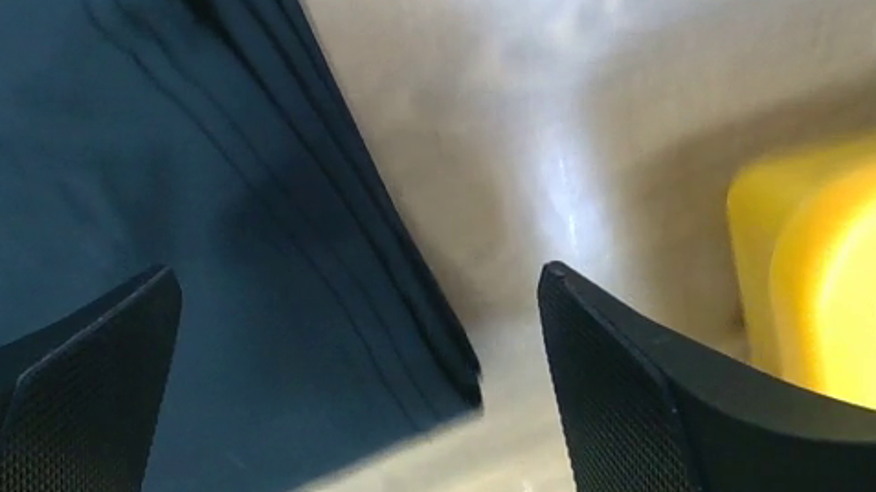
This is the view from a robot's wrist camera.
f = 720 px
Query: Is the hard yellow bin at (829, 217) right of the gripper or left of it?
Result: right
